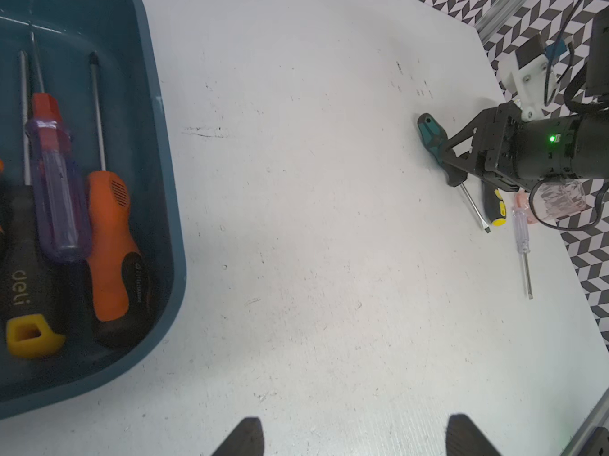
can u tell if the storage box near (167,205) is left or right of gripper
Left.

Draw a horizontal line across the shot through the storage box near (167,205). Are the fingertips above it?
No.

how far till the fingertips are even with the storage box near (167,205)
~9.8 centimetres.

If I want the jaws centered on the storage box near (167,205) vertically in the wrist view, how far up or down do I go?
Up 3.2 centimetres.

